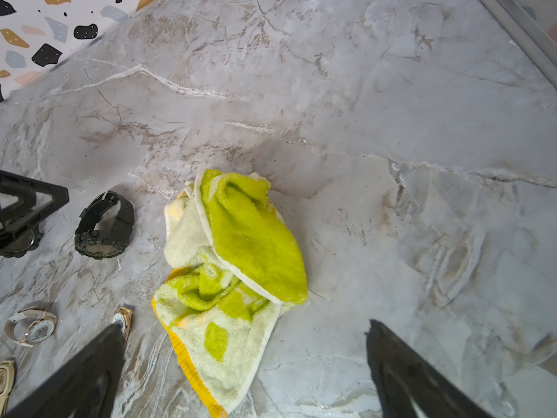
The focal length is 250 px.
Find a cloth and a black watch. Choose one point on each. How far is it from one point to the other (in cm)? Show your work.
Cloth: at (235, 282), depth ~ 24.3 cm
Black watch: at (101, 245), depth ~ 30.0 cm
Offset in the image plane ~ 16.7 cm
Depth offset = 30.0 - 24.3 = 5.7 cm
Straight-line distance = sqrt(offset in the image plane**2 + depth offset**2) = sqrt(16.7**2 + 5.7**2) = 17.6 cm
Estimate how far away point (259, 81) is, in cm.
32.4
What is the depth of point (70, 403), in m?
0.07
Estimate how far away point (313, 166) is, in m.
0.27
